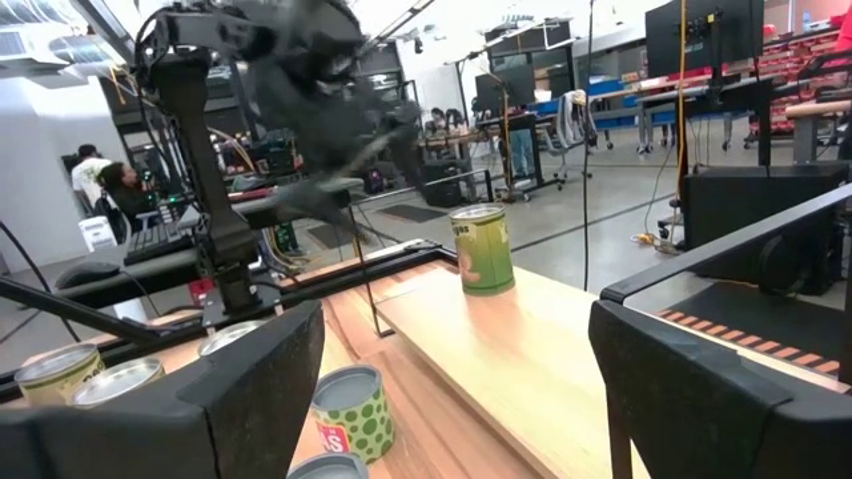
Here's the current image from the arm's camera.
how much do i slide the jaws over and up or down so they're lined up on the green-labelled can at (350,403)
Left 7.0 centimeters, down 19.5 centimeters
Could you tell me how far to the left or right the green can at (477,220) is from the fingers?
Right 5.2 centimeters
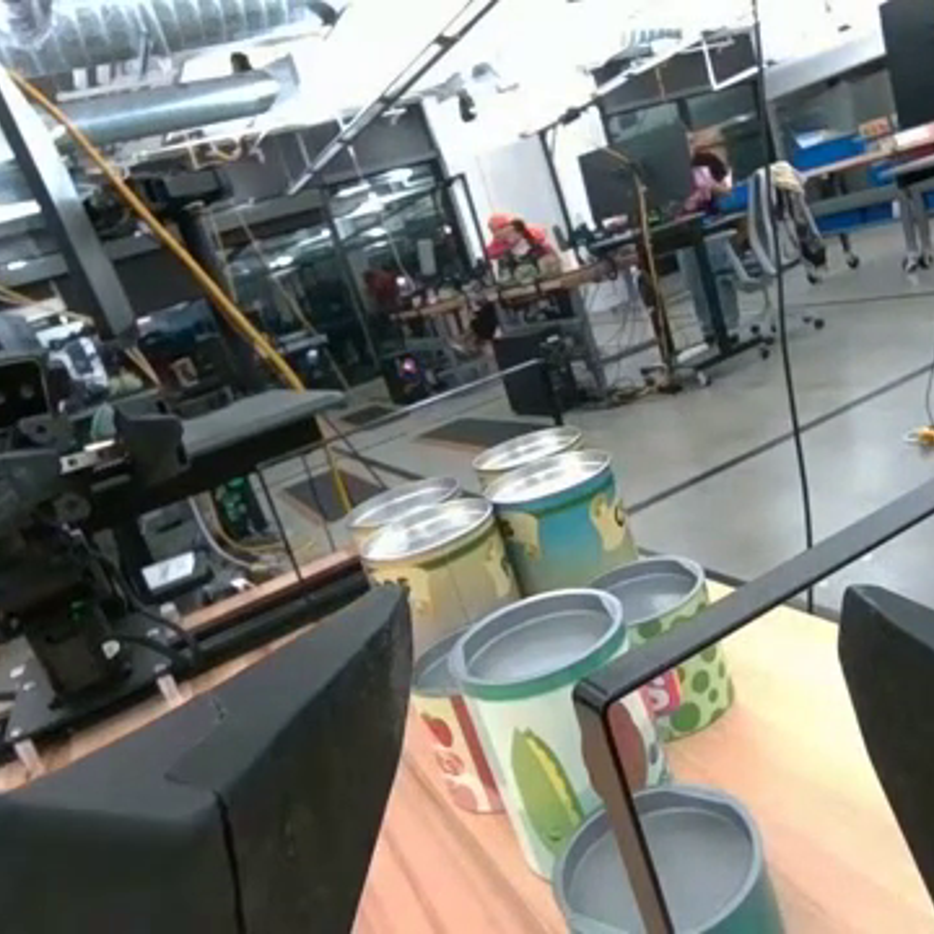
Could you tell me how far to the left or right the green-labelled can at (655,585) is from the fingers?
Right 3.2 centimeters
